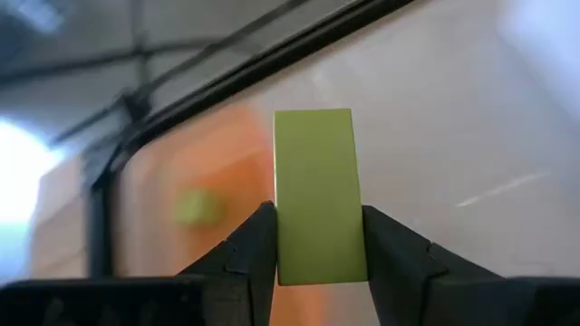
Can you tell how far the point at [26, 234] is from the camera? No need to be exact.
14 inches
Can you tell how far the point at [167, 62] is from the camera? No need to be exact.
62 inches
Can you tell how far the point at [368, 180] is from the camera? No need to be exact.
10 inches
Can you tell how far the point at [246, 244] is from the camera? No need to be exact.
3 inches
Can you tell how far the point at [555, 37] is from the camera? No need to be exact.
10 inches
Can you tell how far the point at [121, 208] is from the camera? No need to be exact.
13 inches
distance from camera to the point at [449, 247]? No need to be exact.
9 inches
